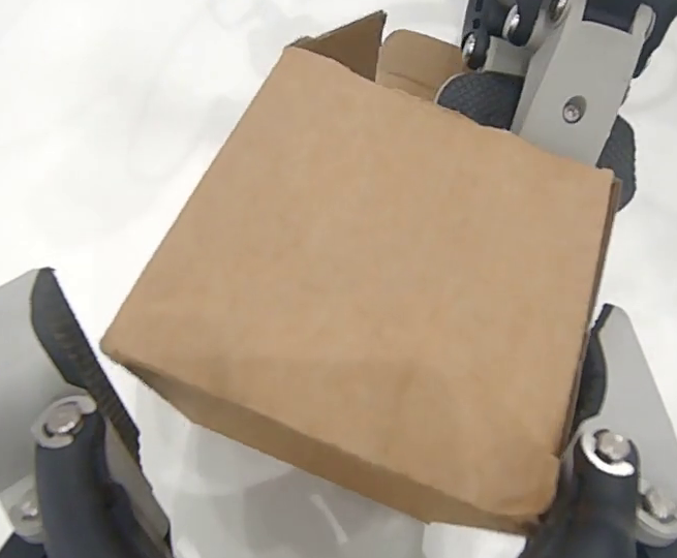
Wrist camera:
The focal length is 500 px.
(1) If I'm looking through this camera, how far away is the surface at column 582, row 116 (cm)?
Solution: That's 11.2 cm.
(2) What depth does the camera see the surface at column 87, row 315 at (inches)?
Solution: Its depth is about 6.6 in.
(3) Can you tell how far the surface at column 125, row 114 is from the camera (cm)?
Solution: That's 20.4 cm.
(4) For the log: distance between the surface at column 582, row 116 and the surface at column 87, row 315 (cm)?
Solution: Around 16.0 cm.
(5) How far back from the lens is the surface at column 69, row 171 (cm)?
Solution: Close to 19.1 cm.
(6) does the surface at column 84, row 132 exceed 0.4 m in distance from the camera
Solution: no
